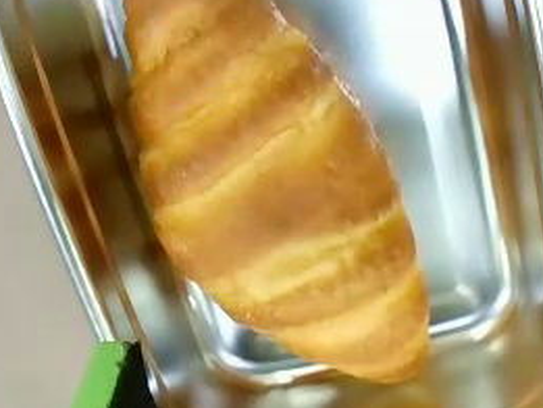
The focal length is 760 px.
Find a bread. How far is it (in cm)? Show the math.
Pixel: (269, 184)
Endpoints: (149, 204), (374, 133)
Apparent size = √((374 - 149)² + (204 - 133)²) = 236 px
Actual size ≈ 6.2 cm
Distance from the camera = focal length × actual size / apparent size = 760 × 6.2 / 236 = 20.0 cm
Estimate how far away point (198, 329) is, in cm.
24.6
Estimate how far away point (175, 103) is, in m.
0.19
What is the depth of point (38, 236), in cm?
24.5
